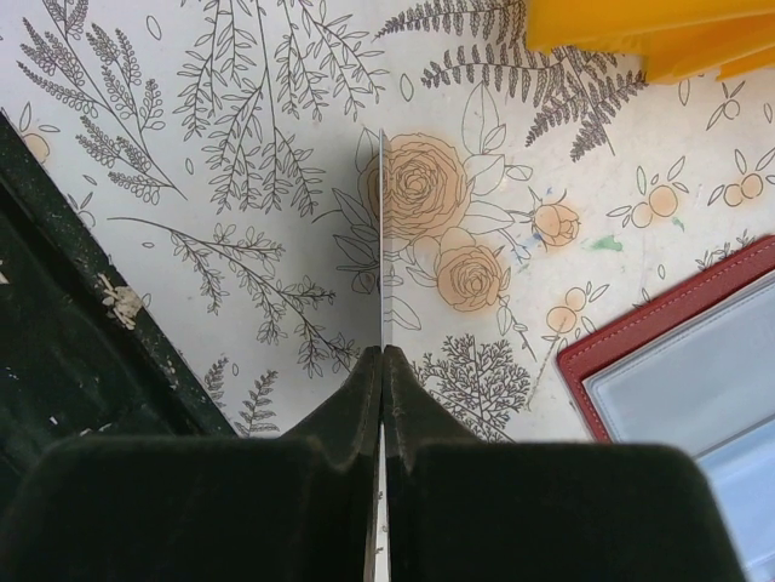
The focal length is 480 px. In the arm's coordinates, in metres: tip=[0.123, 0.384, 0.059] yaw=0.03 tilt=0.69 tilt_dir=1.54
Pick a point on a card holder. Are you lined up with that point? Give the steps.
Card holder: pixel (679, 375)
Spot straight below the gripper: (379, 327)
Offset right in the picture ≈ 0.122 m
Offset up in the picture ≈ -0.020 m
Picture right, in the arm's axes = (cos(yaw), sin(yaw)) = (cos(0.03), sin(0.03)) = (1.000, 0.030)
Picture up, in the arm's axes = (-sin(yaw), cos(yaw)) = (-0.030, 1.000)
Move = offset right × picture right + offset up × picture up = 0.122 × (1.000, 0.030) + (-0.020) × (-0.030, 1.000) = (0.123, -0.016) m
Goal = tip + move = (0.123, 0.384) + (0.123, -0.016) = (0.246, 0.368) m
Length of the move = √(0.123² + (-0.016)²) = 0.124 m
Lined up (within 0.02 m)? 0.124 ≥ 0.02, so no
